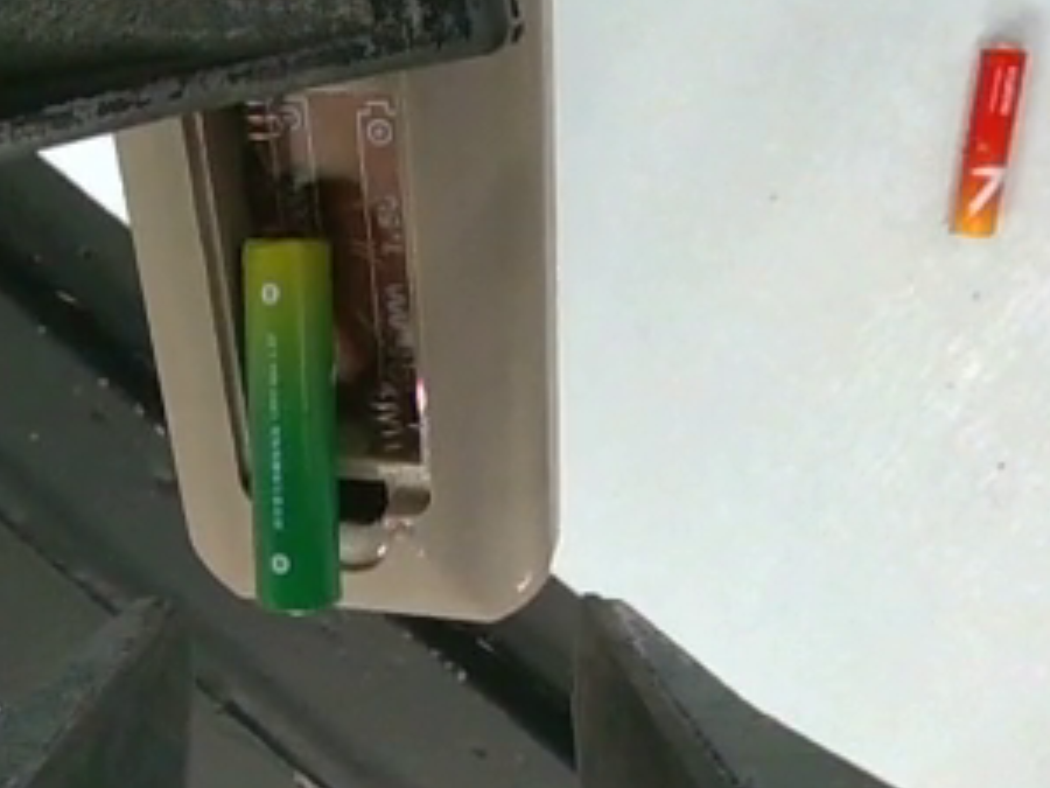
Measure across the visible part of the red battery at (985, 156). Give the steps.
True size ≈ 4.4 cm
Edge pixels: (970, 236), (1008, 44)
Apparent size = √((1008 − 970)² + (236 − 44)²) = 196 px
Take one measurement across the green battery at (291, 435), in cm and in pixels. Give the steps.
True size ≈ 4.4 cm
Edge pixels: (287, 239), (296, 610)
Apparent size = √((296 − 287)² + (610 − 239)²) = 371 px
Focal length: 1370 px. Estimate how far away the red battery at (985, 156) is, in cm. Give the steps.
Distance from the camera = focal length × true size / apparent size = 1370 × 4.4 / 196 = 30.8 cm
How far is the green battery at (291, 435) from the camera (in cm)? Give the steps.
Distance from the camera = focal length × true size / apparent size = 1370 × 4.4 / 371 = 16.2 cm
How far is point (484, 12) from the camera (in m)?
0.12
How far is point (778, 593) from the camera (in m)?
0.37
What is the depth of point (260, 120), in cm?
14.9
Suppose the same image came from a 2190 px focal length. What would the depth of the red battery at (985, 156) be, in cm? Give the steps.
Distance from the camera = focal length × true size / apparent size = 2190 × 4.4 / 196 = 49.2 cm
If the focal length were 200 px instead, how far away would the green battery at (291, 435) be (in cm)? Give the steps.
Distance from the camera = focal length × true size / apparent size = 200 × 4.4 / 371 = 2.4 cm
